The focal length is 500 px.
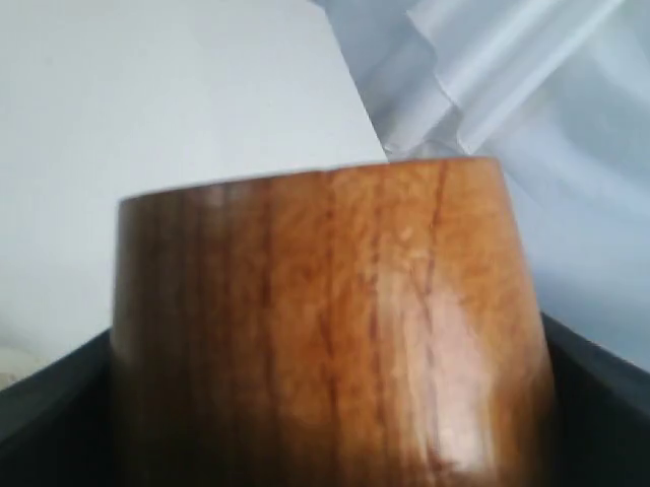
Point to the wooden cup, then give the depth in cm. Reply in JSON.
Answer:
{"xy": [325, 325], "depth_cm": 6.8}

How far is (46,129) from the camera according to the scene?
1.367 feet

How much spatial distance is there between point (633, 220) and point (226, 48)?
1.874 ft

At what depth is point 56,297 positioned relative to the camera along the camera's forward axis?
350 millimetres

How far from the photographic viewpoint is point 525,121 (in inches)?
31.71

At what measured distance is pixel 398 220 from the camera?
72 millimetres

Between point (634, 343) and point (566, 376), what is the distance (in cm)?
65.9

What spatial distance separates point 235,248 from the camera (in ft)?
0.231

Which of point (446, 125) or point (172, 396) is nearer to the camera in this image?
point (172, 396)

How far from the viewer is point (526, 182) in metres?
0.779

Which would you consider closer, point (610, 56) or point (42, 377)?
point (42, 377)

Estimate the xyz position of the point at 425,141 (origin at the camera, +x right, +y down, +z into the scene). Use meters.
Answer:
(0.185, -0.149, 0.920)

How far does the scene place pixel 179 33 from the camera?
589 millimetres

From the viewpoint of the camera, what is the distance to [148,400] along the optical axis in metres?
0.076

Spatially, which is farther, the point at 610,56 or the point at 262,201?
the point at 610,56

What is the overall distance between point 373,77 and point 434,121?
0.175 meters

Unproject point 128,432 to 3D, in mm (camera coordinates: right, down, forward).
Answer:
(-31, 33, 80)
